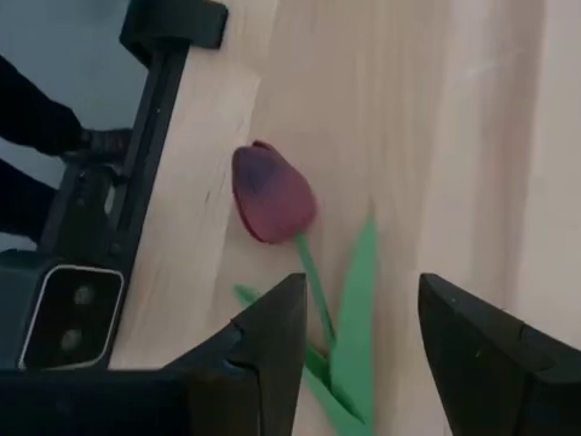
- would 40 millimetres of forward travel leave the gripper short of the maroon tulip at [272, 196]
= Yes.
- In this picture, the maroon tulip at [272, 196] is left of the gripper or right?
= left
